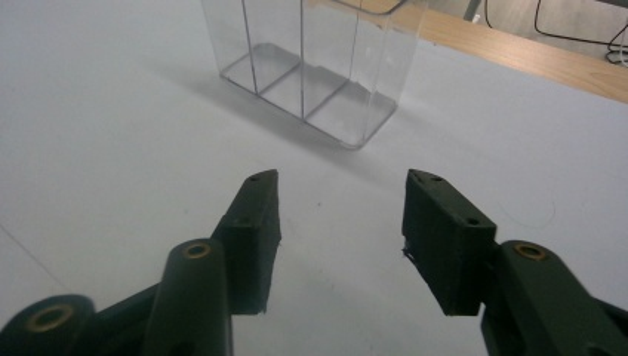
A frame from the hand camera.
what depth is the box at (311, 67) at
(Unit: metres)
It's about 0.186 metres away.

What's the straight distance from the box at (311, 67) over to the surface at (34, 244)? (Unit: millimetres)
About 172 millimetres apart.

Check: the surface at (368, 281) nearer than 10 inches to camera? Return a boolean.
True

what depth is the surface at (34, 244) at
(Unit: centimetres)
Looks like 16.2 centimetres.

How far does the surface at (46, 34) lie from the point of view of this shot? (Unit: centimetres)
About 27.6 centimetres from the camera.

